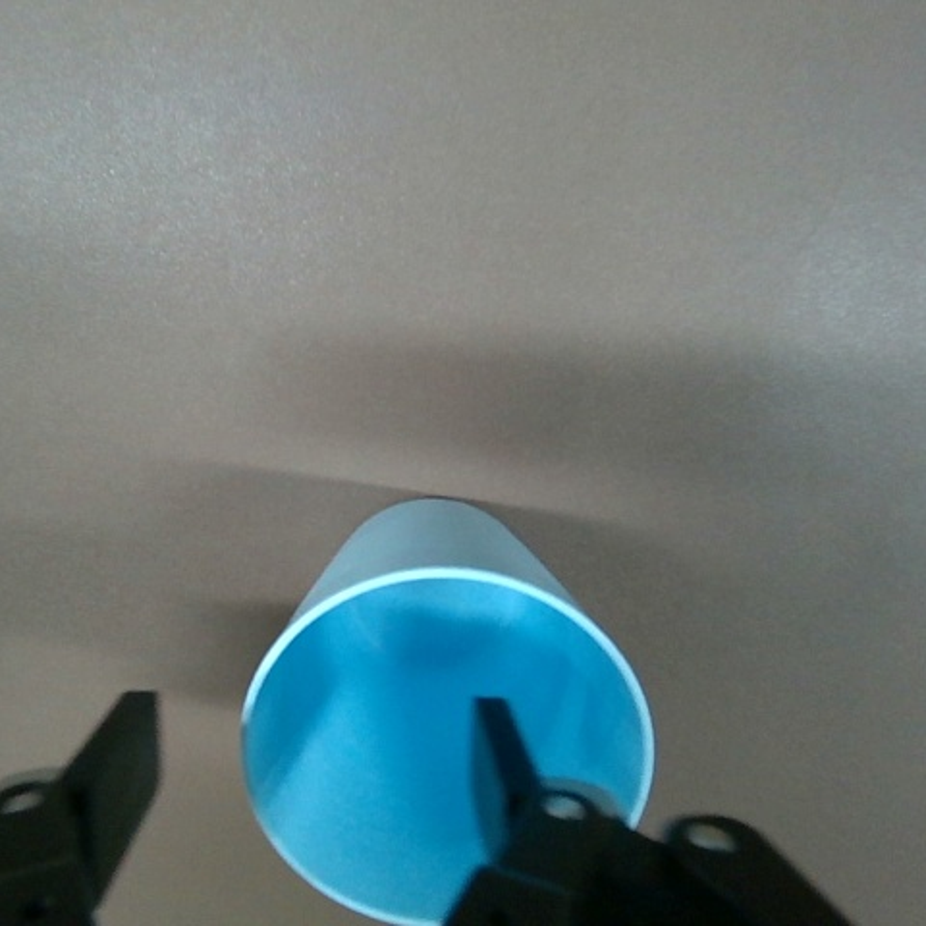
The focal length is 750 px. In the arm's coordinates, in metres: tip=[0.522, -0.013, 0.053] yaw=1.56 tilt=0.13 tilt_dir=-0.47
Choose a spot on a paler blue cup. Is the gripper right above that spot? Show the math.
Paler blue cup: pixel (435, 616)
Where the gripper would land: (316, 743)
Gap right in the image ~ 0.029 m
Gap up in the image ~ 0.007 m
Image right, in the arm's axes = (cos(yaw), sin(yaw)) = (cos(1.56), sin(1.56)) = (0.011, 1.000)
Image up, in the arm's axes = (-sin(yaw), cos(yaw)) = (-1.000, 0.011)
Move = gap right * image right + gap up * image up = 0.029 * (0.011, 1.000) + 0.007 * (-1.000, 0.011) = (-0.007, 0.029) m
New position = tip + move = (0.522, -0.013) + (-0.007, 0.029) = (0.515, 0.016) m
Distance to move = sqrt((-0.007)**2 + 0.029**2) = 0.030 m
Lined up (within 0.02 m)? 0.030 >= 0.02, so no
